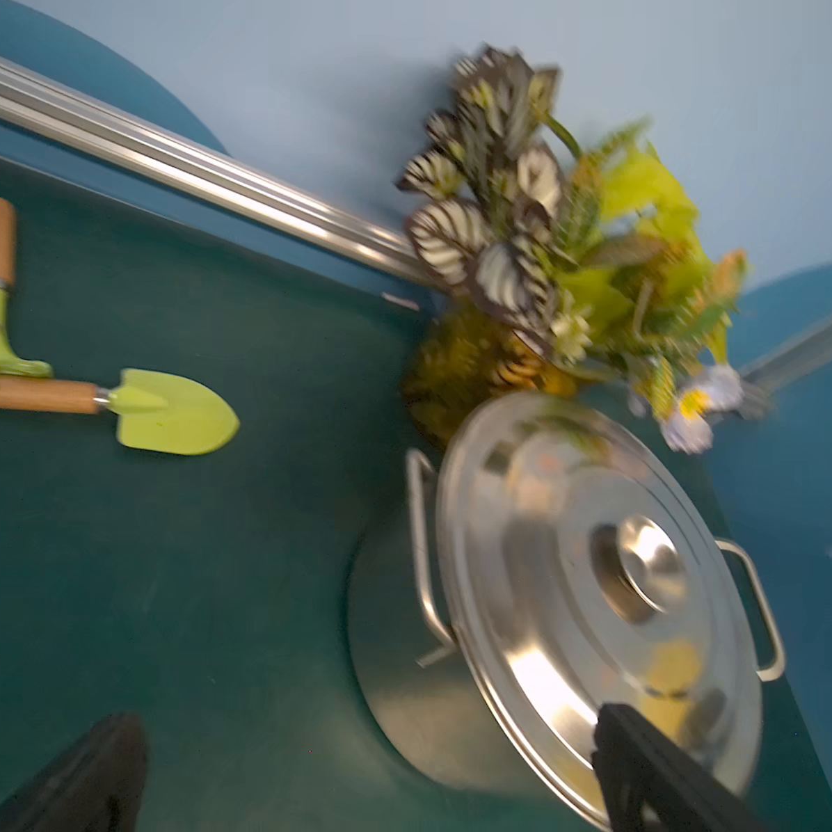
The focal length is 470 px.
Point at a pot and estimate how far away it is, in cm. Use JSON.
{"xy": [581, 586], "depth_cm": 26.0}
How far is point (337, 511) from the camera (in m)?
0.425
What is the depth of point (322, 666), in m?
0.360
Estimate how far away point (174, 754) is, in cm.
29.7
